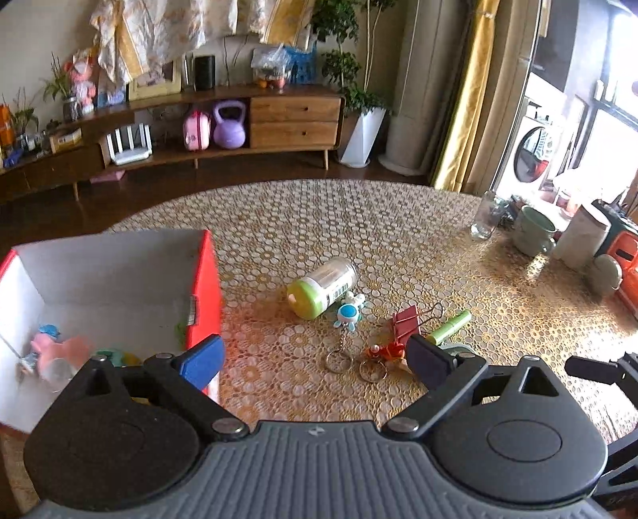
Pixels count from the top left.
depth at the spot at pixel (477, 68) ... 120 centimetres.
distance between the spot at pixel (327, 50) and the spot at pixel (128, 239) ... 177 centimetres.
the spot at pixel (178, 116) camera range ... 153 centimetres.
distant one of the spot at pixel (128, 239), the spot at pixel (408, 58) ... The spot at pixel (408, 58).
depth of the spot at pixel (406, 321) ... 33 centimetres.
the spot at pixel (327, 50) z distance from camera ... 146 centimetres.
